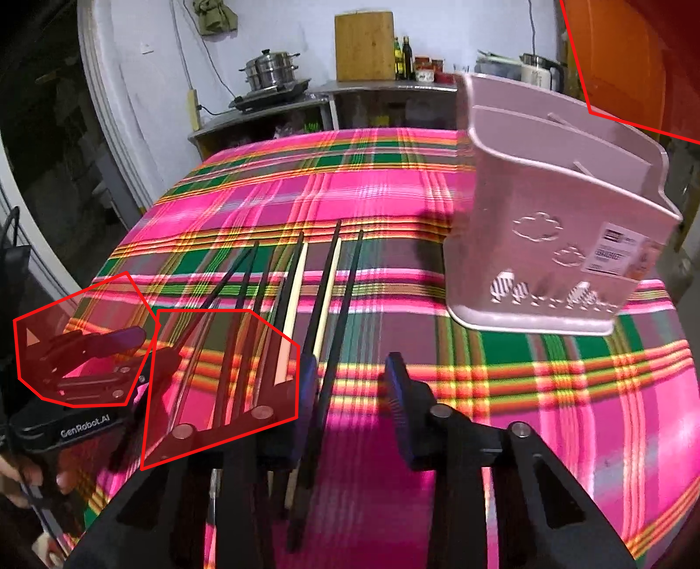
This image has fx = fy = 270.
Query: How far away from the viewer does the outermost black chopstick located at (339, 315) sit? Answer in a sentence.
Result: The outermost black chopstick located at (339, 315) lies at roughly 17.7 cm from the camera.
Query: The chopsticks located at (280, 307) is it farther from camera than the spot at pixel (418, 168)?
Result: no
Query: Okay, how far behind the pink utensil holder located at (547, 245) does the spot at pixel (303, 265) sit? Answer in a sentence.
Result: Compared with the pink utensil holder located at (547, 245), the spot at pixel (303, 265) is farther from the lens by 10.9 cm.
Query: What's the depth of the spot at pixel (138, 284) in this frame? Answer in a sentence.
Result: The camera is separated from the spot at pixel (138, 284) by 23.7 cm.
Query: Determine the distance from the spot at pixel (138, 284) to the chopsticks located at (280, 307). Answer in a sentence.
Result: The distance of the spot at pixel (138, 284) from the chopsticks located at (280, 307) is about 19.6 cm.
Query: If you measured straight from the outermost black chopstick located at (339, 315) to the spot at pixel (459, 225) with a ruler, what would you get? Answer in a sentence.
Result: The segment joining the outermost black chopstick located at (339, 315) and the spot at pixel (459, 225) has a length of 10.2 cm.
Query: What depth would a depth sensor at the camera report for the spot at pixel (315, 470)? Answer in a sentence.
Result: The camera is separated from the spot at pixel (315, 470) by 11.5 cm.
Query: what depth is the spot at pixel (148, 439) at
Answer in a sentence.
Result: The range from the camera to the spot at pixel (148, 439) is 12.9 cm.
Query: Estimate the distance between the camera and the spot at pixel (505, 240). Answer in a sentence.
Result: The distance from the camera to the spot at pixel (505, 240) is 11.0 cm.
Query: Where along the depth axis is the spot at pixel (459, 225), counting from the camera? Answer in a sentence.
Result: The spot at pixel (459, 225) lies at roughly 16.7 cm from the camera.
